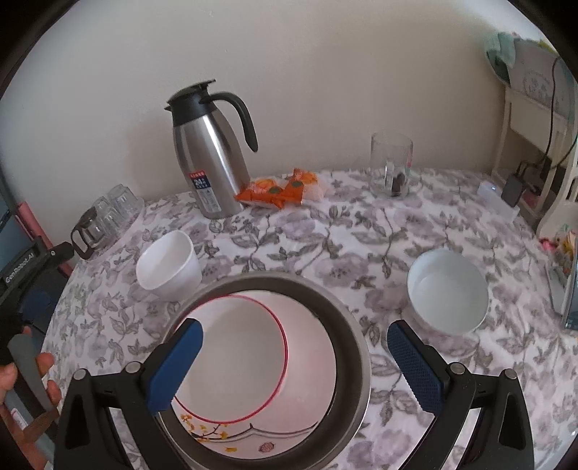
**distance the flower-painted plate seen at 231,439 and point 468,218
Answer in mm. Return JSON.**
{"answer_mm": 505}

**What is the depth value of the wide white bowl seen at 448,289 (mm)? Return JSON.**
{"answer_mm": 237}

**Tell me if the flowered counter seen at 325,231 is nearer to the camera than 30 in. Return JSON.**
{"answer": true}

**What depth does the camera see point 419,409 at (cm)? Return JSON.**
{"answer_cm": 17.1}

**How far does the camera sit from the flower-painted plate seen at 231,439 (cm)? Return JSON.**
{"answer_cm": 15.0}

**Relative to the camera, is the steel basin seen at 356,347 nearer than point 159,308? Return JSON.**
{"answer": true}

